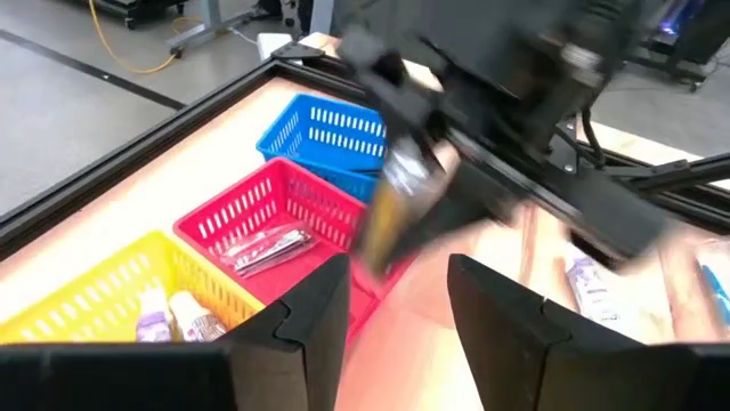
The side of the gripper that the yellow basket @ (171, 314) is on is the left.
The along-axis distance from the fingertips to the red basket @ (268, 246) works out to 19 centimetres.
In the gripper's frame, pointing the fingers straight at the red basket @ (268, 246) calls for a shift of 10 centimetres to the left and 8 centimetres down.
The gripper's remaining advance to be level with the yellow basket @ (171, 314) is 12 centimetres.
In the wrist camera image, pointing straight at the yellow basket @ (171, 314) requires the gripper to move down.
